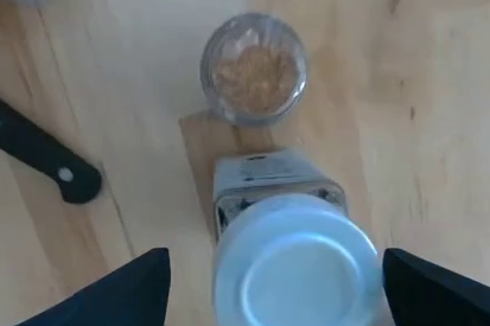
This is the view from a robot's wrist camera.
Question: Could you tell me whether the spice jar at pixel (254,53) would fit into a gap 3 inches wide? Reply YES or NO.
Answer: YES

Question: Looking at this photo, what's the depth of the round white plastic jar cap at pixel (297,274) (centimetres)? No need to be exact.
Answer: 10 centimetres

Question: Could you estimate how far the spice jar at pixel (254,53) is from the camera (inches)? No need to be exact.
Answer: 5 inches

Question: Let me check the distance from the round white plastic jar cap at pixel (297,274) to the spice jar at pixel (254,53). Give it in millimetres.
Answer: 76 millimetres

